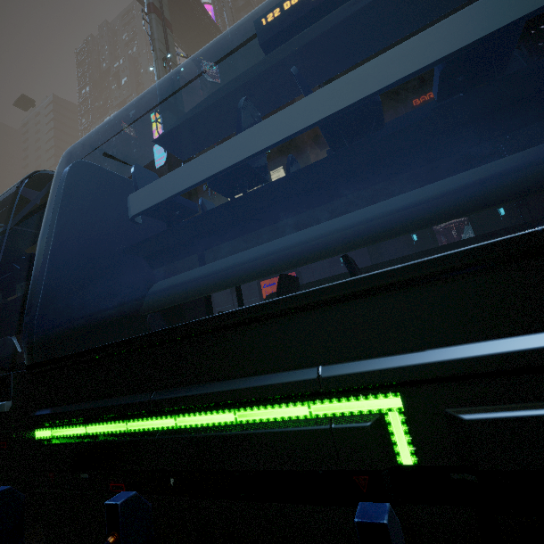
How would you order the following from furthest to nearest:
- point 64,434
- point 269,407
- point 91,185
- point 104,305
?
point 91,185
point 104,305
point 64,434
point 269,407

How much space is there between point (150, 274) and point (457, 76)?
421 centimetres

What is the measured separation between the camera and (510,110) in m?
2.12

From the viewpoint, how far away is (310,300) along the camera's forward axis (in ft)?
5.32

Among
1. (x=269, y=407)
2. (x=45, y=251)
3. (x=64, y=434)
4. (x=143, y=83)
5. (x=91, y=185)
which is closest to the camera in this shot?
(x=269, y=407)

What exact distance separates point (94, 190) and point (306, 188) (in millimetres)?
3000

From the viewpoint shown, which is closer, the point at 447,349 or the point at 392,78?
the point at 447,349

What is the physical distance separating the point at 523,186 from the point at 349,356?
1246 mm

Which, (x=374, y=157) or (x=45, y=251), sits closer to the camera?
(x=374, y=157)

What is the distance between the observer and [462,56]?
1.94m

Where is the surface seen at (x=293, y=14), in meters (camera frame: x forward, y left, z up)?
(2.16, -0.17, 1.98)

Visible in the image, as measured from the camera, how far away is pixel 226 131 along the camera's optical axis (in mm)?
4133

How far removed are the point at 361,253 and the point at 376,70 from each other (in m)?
24.6

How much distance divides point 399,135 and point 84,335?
3758 mm

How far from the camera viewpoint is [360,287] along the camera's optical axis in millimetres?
1509

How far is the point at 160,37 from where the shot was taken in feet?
69.8

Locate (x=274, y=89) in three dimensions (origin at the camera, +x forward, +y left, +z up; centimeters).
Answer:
(359, -3, 231)

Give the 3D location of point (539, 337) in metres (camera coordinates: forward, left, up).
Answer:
(1.21, -1.13, -0.28)

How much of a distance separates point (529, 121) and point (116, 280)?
178 inches

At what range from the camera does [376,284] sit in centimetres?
148

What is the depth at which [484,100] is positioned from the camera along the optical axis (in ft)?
6.58

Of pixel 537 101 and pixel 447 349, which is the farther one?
pixel 537 101

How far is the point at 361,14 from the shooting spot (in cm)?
290
